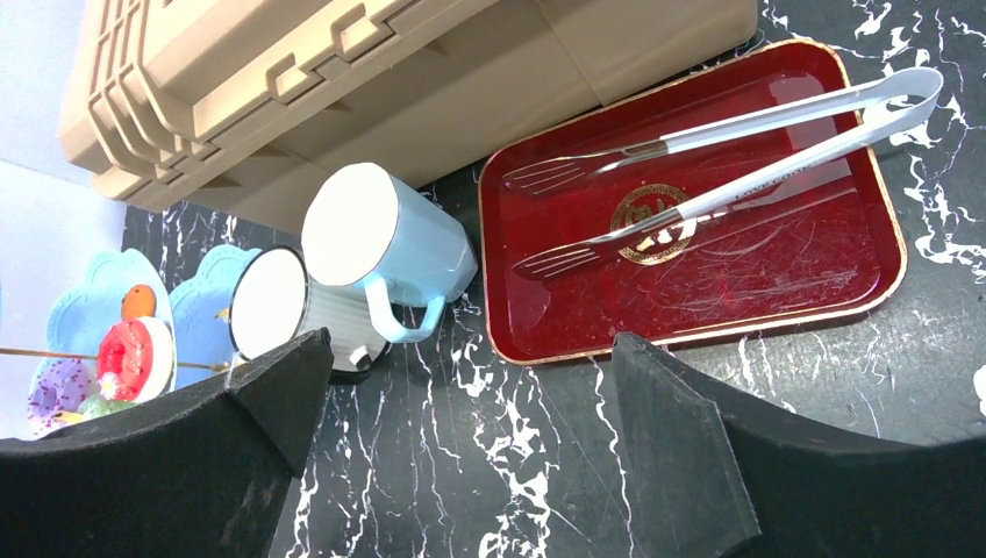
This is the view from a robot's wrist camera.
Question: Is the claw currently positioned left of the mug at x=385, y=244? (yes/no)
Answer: No.

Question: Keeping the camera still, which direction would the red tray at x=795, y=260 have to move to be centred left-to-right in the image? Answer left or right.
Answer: left

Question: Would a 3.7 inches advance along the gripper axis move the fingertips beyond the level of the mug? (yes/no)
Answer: No.

